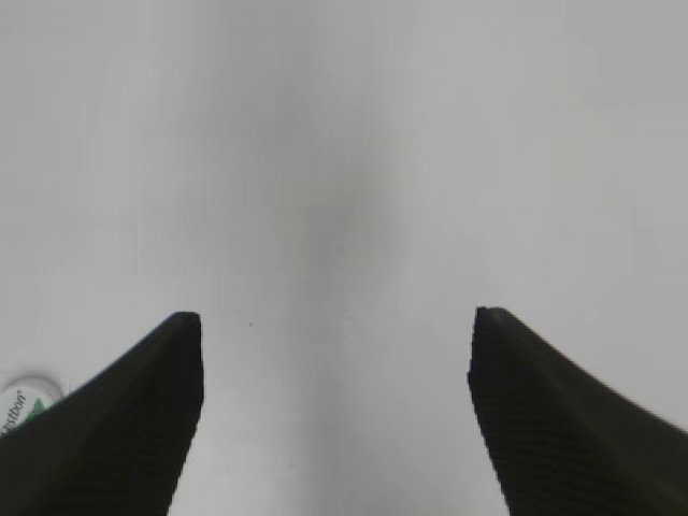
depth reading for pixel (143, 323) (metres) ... 0.289
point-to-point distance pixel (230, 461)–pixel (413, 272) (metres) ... 0.150
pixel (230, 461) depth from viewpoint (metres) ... 0.299
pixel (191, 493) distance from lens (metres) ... 0.296
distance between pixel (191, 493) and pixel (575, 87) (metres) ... 0.333
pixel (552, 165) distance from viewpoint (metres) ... 0.332
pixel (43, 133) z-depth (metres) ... 0.277
